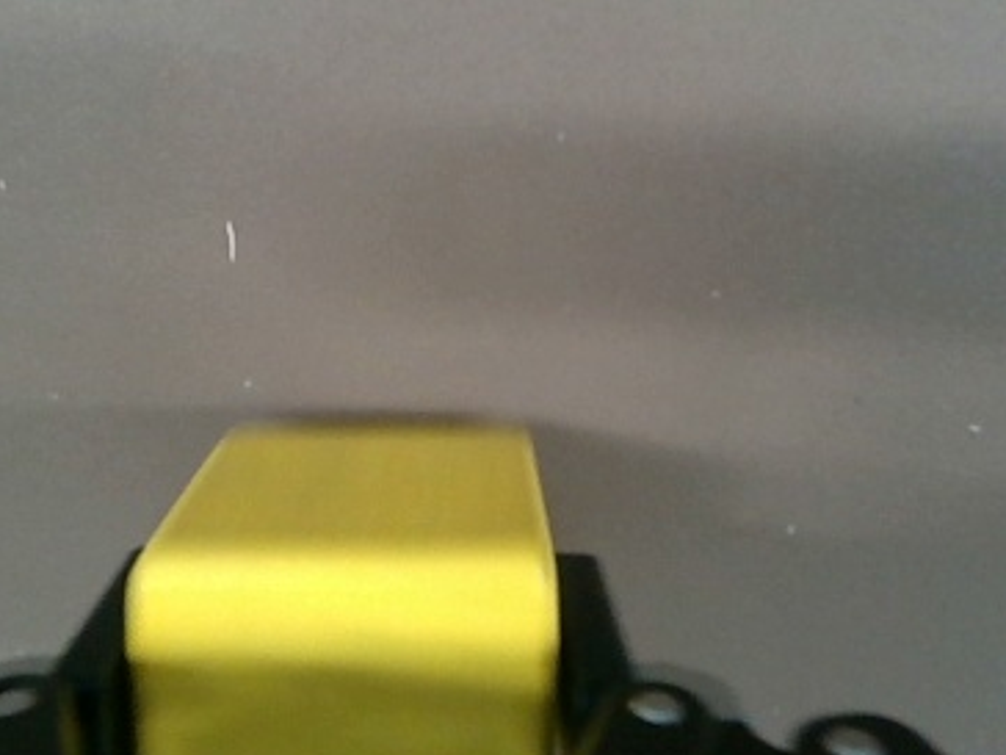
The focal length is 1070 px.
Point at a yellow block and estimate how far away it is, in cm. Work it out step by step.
Location: (344, 593)
Edges: (131, 654), (554, 654)
Apparent size = 554 - 131 = 423 px
Actual size: about 5.0 cm
Distance from the camera = focal length * actual size / apparent size = 1070 * 5.0 / 423 = 12.6 cm
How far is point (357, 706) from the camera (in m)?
0.127
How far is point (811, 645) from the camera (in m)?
0.189
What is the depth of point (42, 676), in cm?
12.1
